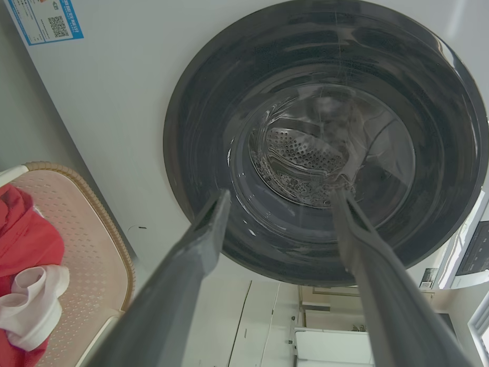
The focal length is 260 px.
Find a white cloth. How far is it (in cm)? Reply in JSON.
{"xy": [28, 309], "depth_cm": 34.2}
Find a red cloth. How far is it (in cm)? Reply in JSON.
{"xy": [0, 241], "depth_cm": 31.5}
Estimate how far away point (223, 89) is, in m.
0.349
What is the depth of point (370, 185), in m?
0.445
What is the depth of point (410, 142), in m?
0.357
